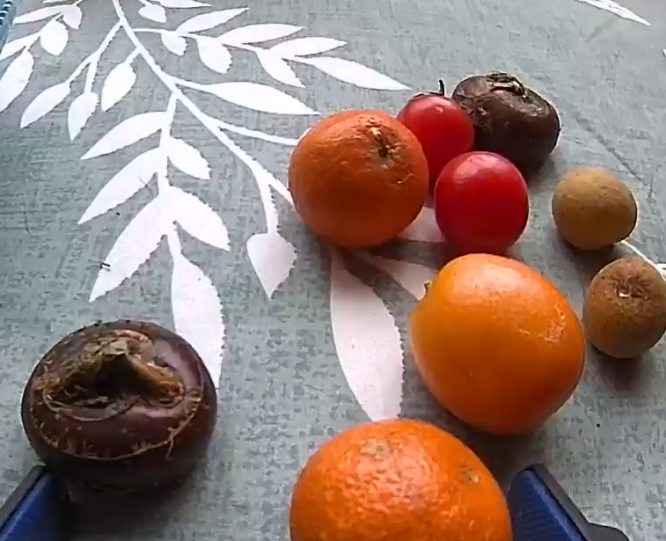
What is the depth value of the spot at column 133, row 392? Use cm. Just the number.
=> 10.0
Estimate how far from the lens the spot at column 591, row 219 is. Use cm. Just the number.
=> 15.2
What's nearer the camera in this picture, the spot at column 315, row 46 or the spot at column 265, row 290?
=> spot at column 265, row 290
